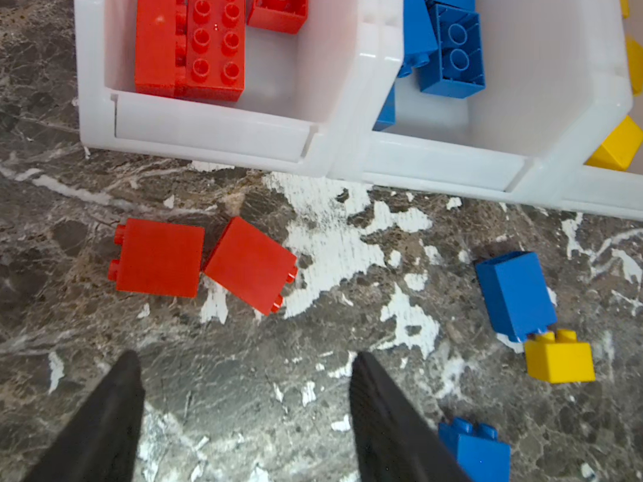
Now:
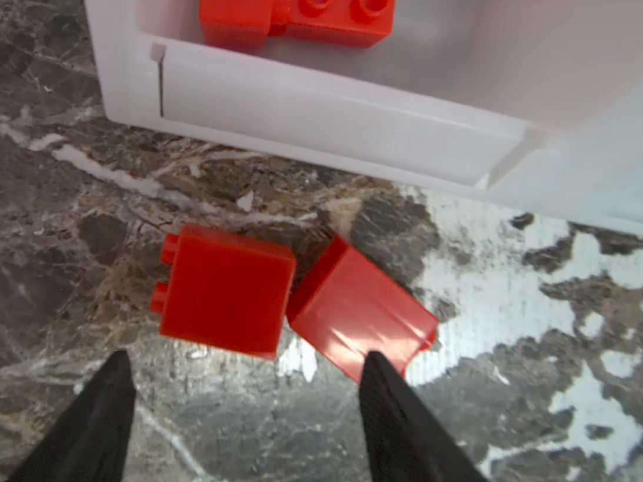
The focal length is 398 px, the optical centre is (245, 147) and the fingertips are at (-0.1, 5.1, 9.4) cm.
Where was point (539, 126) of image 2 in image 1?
[315, 123]
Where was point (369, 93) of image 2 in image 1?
[230, 113]
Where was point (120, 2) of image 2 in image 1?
[96, 70]
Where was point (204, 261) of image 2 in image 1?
[144, 240]
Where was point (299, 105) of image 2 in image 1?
[192, 122]
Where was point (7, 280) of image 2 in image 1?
out of view
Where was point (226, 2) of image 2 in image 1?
[149, 74]
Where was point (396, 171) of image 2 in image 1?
[253, 158]
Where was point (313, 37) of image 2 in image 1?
[201, 95]
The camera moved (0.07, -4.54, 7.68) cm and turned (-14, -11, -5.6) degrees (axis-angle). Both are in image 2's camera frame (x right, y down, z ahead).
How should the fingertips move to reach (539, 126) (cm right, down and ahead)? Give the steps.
In image 1: (315, 123)
Lens distortion: small
With the camera's turn undone = (315, 123) rotated by (14, 11, 5.6) degrees = (410, 29)
Parallax in x = 410 - 539 = -129 px
Pixels from centre = 410 - 245 = 165 px
Depth = (focal length * move right - pixels from centre * move ahead) / parallax = (398 * 0.07 - 165 * 7.68) / (-129) = (27.86 - 1267.2) / (-129) = -1239.34 / (-129) = 9.6 cm
Right of the camera = (x - centre x) * depth / focal length = (539 - 245) * 9.6 / 398 = 7.1 cm
Down from the camera = (y - centre y) * depth / focal length = (126 - 147) * 9.6 / 398 = -0.5 cm
From the fingertips = (right, down, depth) - fingertips = (7.1, -0.5, 9.6) - (-0.1, 5.1, 9.4) = (7.2, -5.6, 0.2) cm
Between the fingers? no
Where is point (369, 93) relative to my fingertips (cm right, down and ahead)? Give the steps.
In image 1: (230, 113)
Lens distortion: small
With the camera's turn undone = (230, 113) rotated by (14, 11, 5.6) degrees = (317, 12)
Parallax in y = 12 - 93 = -81 px
Pixels from centre = 12 - 147 = -135 px
Depth = (focal length * move down - pixels from centre * move ahead) / parallax = (398 * (-4.54) - (-135) * 7.68) / (-81) = (-1806.92 - (-1036.8)) / (-81) = -770.12 / (-81) = 9.5 cm
Right of the camera = (x - centre x) * depth / focal length = (369 - 245) * 9.5 / 398 = 3.0 cm
Down from the camera = (y - centre y) * depth / focal length = (93 - 147) * 9.5 / 398 = -1.3 cm
From the fingertips = (right, down, depth) - fingertips = (3.0, -1.3, 9.5) - (-0.1, 5.1, 9.4) = (3.1, -6.4, 0.1) cm
Between the fingers? no
